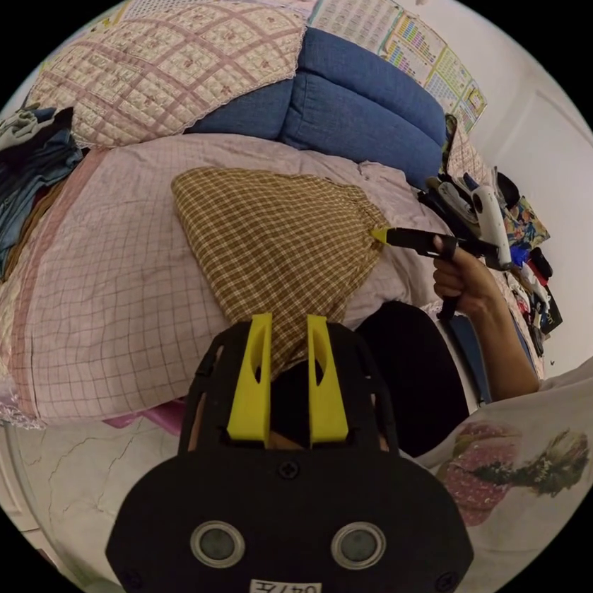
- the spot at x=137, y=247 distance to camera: 11.7 inches.
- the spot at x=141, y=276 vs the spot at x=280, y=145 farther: The spot at x=280, y=145.
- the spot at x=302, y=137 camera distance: 34.5 inches.
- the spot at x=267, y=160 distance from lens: 26.9 inches.
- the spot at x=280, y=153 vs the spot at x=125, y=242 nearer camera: The spot at x=125, y=242.
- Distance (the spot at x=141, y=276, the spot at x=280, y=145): 37.4 inches.
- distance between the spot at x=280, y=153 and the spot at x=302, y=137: 9.1 inches.
